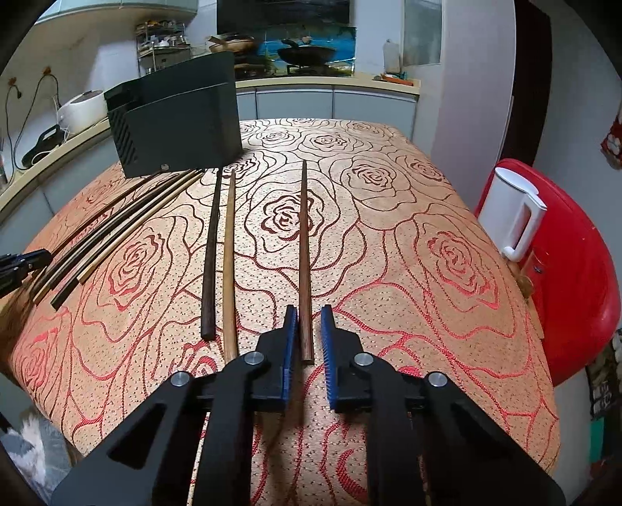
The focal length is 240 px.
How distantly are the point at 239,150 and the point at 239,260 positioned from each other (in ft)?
0.782

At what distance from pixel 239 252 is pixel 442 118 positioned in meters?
0.869

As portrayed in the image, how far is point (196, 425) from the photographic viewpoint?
0.182 ft

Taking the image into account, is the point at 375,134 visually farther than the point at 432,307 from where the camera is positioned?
Yes

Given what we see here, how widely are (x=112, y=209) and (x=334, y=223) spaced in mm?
285

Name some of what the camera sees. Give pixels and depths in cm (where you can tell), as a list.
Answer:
- red chair [583, 272]
- dark chopstick [210, 264]: 15.9 cm
- white kettle [513, 218]: 40.5 cm
- holder [179, 128]: 25.2 cm

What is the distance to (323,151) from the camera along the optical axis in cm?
32.7

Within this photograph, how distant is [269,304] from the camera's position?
139 mm

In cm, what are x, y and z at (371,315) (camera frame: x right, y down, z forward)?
(3.6, 3.5, 13.2)

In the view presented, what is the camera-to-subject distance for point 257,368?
73 mm

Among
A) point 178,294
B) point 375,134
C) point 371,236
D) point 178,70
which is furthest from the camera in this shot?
point 375,134

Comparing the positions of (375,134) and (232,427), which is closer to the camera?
(232,427)

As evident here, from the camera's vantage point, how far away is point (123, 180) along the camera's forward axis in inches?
11.97

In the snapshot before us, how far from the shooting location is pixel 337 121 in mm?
486

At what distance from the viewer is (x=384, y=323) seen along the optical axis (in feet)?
0.420

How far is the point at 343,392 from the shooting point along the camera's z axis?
0.217ft

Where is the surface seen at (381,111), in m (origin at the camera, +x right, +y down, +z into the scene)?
(0.329, -0.654, 0.916)

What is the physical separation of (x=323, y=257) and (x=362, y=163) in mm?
188
